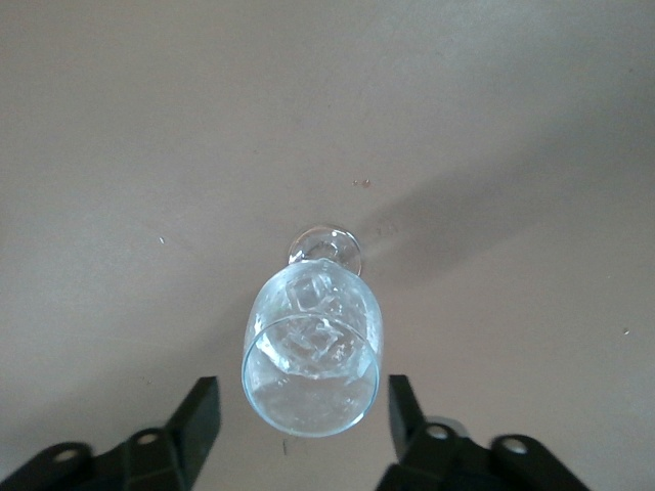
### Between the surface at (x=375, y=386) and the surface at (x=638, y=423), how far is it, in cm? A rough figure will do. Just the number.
36

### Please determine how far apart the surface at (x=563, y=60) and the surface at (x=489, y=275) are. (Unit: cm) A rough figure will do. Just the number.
19

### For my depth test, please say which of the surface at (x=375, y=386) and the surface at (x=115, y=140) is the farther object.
surface at (x=115, y=140)

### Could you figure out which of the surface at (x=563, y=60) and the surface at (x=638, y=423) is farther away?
surface at (x=638, y=423)

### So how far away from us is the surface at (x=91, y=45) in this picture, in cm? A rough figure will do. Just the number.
33

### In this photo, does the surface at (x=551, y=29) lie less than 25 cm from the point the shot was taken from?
No.

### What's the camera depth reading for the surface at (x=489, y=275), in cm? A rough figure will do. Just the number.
37

